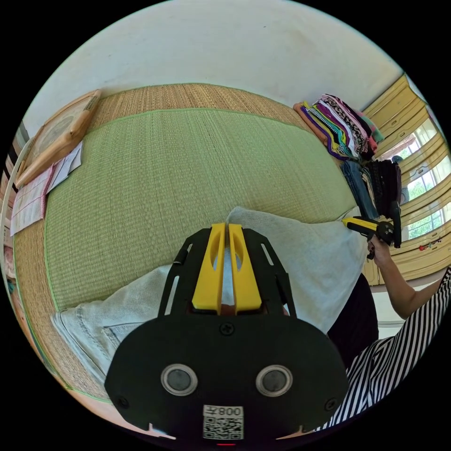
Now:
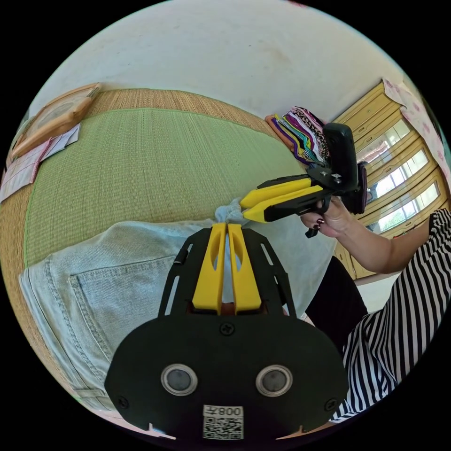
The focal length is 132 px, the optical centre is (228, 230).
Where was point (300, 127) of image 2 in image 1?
[333, 118]
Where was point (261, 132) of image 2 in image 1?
[292, 124]
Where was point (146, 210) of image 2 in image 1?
[167, 253]
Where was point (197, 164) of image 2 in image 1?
[221, 183]
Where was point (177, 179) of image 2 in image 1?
[199, 209]
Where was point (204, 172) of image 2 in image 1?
[229, 194]
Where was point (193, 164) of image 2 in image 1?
[216, 184]
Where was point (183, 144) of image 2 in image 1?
[203, 156]
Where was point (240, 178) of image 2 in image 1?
[272, 196]
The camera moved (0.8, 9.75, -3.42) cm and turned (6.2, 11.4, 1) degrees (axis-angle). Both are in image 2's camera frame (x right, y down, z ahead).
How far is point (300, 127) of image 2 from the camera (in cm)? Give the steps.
In image 1: (333, 118)
Lens distortion: too large to triangulate
Depth ≈ 65.1 cm
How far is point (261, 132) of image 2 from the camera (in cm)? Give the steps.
In image 1: (292, 124)
Lens distortion: too large to triangulate
Depth ≈ 63.5 cm
